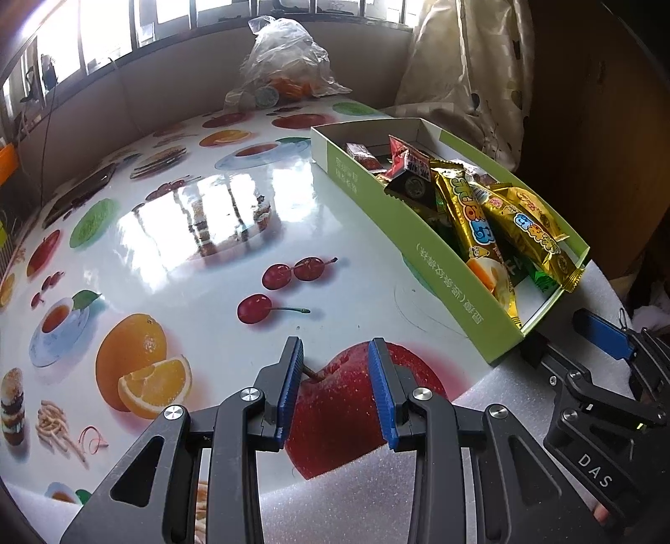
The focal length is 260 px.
How long would a straight line from the surface at x=427, y=364 to the surface at x=366, y=291 be? 55 millimeters.
Which one is farther, camera-wise: the surface at x=372, y=409 or the surface at x=257, y=165? The surface at x=257, y=165.
Report the depth value at the surface at x=497, y=362. 122 millimeters.
Compute the depth of the surface at x=243, y=180 in camera coordinates. 224 millimeters.
Give the 3D distance separating the surface at x=372, y=409 and the surface at x=346, y=308. 58 millimeters.
What's the distance to the surface at x=346, y=308 from the camera position? 143 millimeters.
As seen in the photo, which lies farther from the camera: the surface at x=427, y=364 or the surface at x=366, y=291? The surface at x=366, y=291.
